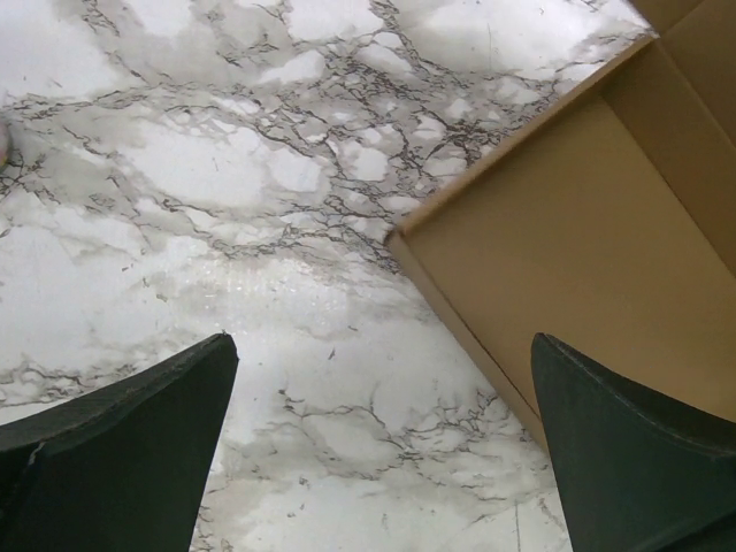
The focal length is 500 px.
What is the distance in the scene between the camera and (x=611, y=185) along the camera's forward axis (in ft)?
1.03

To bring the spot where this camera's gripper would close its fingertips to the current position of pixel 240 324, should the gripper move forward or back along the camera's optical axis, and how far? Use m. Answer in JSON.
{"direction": "forward", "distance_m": 0.146}

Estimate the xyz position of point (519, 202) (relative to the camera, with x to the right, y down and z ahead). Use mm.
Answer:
(95, -46, 308)

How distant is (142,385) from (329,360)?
0.20 metres

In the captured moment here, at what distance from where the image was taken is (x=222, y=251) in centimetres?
29.7

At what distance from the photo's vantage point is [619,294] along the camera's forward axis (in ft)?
1.02

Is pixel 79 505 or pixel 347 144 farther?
pixel 347 144

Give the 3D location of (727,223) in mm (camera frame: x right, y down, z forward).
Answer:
(227, -33, 296)

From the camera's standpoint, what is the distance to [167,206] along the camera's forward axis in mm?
297

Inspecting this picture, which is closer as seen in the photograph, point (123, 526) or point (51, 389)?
point (123, 526)

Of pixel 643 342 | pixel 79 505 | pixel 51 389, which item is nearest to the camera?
pixel 79 505

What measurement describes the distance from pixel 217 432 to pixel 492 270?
20.9cm

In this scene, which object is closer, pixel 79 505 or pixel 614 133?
pixel 79 505

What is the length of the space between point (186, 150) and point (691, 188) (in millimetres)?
313

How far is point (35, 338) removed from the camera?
28.7cm

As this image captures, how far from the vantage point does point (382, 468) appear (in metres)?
0.29

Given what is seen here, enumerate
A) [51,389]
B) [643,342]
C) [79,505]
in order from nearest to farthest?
[79,505] → [51,389] → [643,342]

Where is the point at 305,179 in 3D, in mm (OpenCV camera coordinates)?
(-37, -58, 304)

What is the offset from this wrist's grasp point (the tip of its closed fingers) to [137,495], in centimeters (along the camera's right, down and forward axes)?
(-4.8, 2.1, -5.2)

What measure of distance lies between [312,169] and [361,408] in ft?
0.48

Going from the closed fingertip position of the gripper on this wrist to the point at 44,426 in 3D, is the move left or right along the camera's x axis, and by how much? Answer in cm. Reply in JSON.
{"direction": "left", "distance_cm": 5.8}

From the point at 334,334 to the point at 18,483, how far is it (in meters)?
0.23

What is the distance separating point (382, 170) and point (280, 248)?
78 millimetres

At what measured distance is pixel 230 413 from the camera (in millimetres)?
291

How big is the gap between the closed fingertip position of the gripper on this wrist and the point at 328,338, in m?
0.15

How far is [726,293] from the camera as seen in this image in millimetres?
315

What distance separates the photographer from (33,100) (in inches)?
11.64
